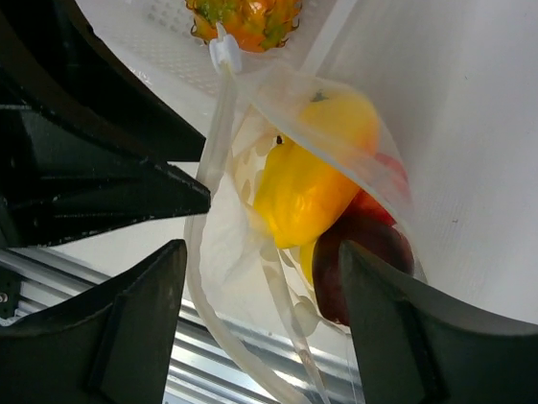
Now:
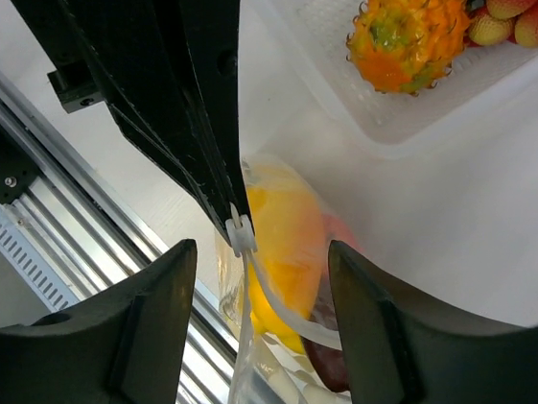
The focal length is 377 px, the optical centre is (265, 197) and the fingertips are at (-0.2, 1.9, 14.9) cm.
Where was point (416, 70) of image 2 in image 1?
[262, 25]
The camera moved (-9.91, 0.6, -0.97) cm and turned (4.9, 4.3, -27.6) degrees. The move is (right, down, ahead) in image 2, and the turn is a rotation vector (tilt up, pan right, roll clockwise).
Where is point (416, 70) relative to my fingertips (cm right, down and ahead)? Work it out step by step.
In image 1: (262, 25)
Lens distortion: small
Without the rotation = (262, 25) rotated by (-4.9, -4.3, 27.6) degrees = (305, 73)
Shift in x = 305 - 416 = -111 px
Pixels from centre = 305 - 265 = 40 px
Depth = (focal length * move right - pixels from centre * move ahead) / shift = (377 * (-9.91) - 40 * (-0.97)) / (-111) = (-3736.07 - (-38.8)) / (-111) = -3697.27 / (-111) = 33.3 cm
Right of the camera: about 13.5 cm
Down from the camera: about -11.4 cm
Offset = (right, down, depth) - fingertips = (13.5, -11.4, 33.3) - (-0.2, 1.9, 14.9) = (13.7, -13.3, 18.4) cm
Between the fingers? no
